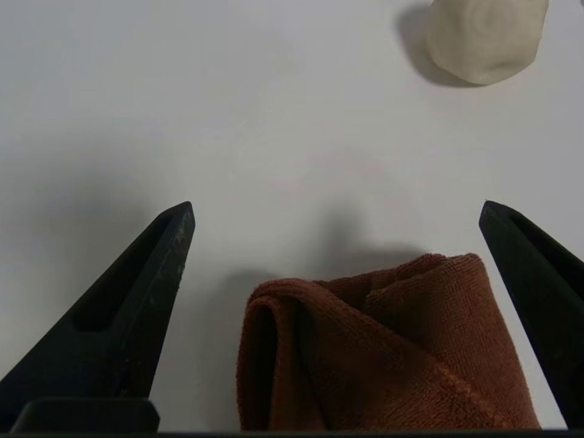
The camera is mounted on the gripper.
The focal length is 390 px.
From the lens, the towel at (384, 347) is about 5.4 inches away.
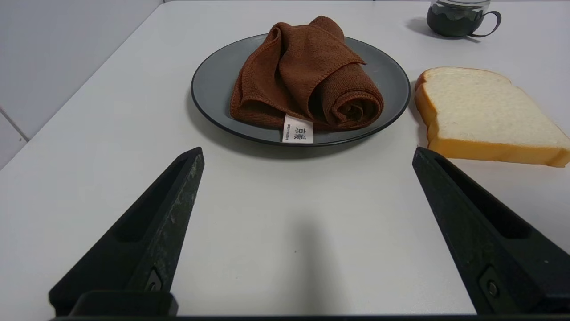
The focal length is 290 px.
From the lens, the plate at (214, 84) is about 12.1 inches away.
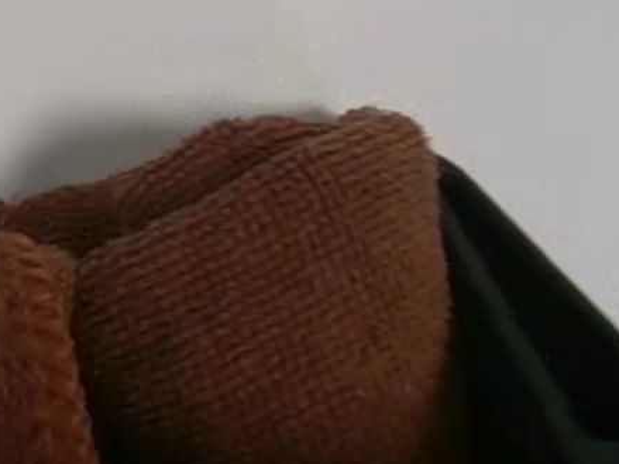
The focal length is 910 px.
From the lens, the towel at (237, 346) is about 3.4 inches away.
